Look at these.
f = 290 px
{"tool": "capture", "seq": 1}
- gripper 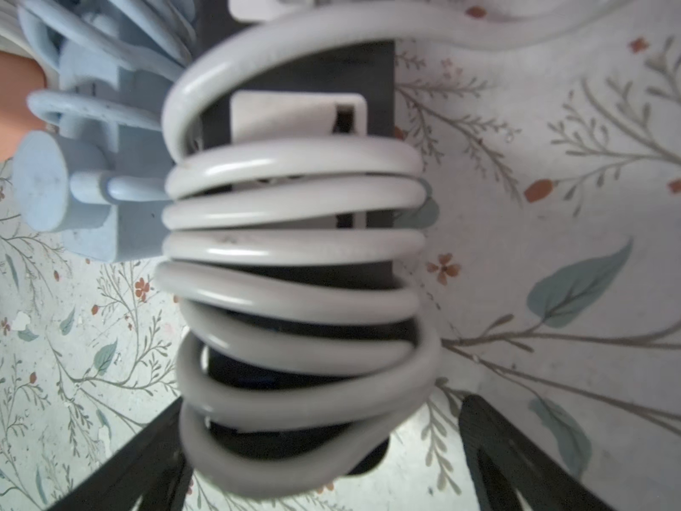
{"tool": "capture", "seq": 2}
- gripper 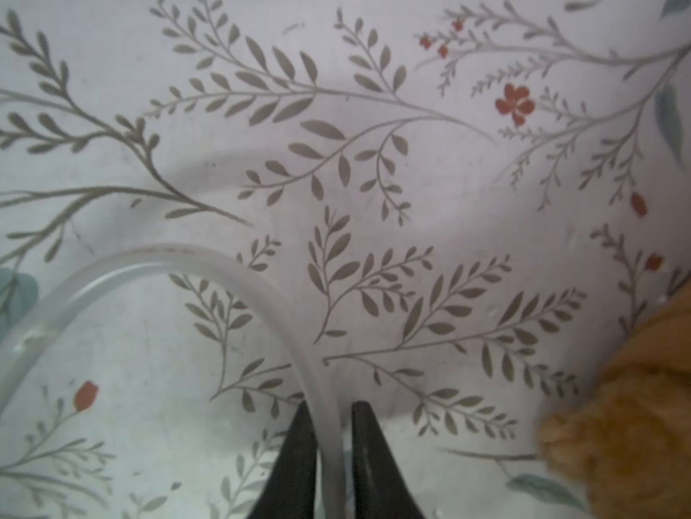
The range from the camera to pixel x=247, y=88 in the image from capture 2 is 9.6 cm.
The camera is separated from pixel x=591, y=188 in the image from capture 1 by 9.2 cm.
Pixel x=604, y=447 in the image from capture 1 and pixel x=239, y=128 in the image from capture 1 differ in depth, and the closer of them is pixel x=239, y=128 in the image from capture 1.
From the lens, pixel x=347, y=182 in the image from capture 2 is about 10.2 cm away.
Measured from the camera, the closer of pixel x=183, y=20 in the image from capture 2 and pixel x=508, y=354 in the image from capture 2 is pixel x=183, y=20 in the image from capture 2.
